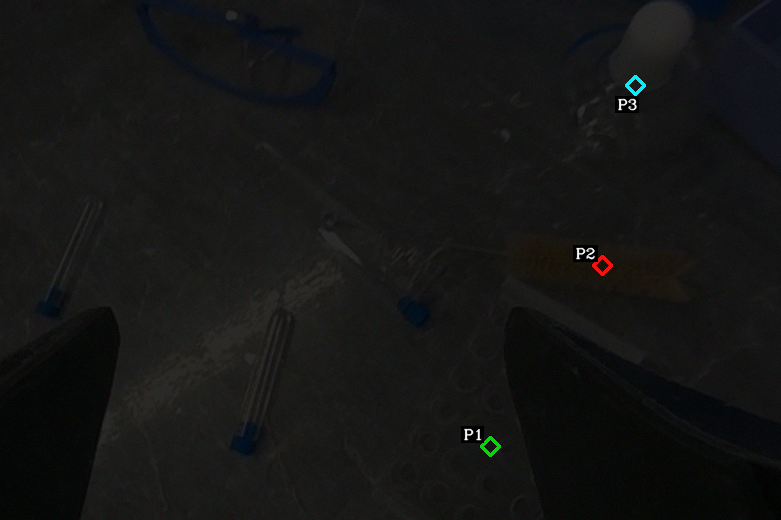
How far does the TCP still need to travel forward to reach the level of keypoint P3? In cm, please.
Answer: 19.5
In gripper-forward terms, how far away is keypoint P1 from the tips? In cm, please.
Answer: 6.9
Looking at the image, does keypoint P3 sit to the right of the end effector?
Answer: yes
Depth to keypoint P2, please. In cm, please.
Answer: 36.2
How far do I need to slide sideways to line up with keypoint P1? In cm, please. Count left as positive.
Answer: -9.4
